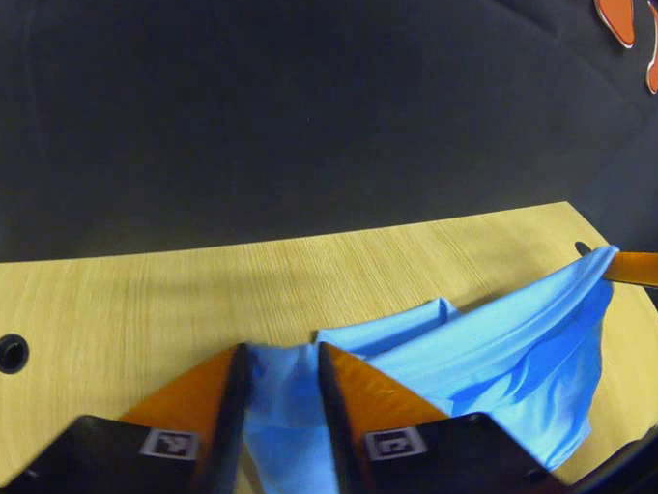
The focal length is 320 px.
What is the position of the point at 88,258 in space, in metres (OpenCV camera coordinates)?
(-0.268, 0.020, 0.271)

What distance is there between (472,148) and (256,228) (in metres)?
0.245

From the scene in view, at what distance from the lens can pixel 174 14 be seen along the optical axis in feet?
0.341

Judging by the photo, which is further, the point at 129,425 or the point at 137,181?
the point at 137,181

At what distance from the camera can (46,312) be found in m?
0.214

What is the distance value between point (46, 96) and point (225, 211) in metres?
0.191

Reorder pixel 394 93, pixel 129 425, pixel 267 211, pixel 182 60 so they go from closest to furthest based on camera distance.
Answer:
pixel 129 425 → pixel 182 60 → pixel 394 93 → pixel 267 211

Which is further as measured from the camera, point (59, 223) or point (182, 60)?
point (59, 223)

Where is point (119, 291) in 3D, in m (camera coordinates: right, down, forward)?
(-0.210, 0.056, 0.260)

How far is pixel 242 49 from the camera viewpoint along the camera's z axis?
140 millimetres

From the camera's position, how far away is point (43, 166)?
150mm

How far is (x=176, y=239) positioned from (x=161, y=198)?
66 millimetres

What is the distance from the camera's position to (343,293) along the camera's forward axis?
31.7cm

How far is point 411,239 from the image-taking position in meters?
0.388

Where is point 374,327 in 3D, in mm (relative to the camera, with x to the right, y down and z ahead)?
(44, 86, 282)

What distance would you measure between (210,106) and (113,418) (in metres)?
0.285

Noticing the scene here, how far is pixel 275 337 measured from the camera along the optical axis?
26.6cm

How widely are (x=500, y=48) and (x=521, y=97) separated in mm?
81

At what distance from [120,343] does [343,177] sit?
0.887 feet

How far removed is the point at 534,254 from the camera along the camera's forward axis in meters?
0.417

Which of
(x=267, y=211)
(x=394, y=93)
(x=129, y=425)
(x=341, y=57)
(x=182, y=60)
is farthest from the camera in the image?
(x=267, y=211)

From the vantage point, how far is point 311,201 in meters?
0.291

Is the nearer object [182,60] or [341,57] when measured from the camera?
[182,60]
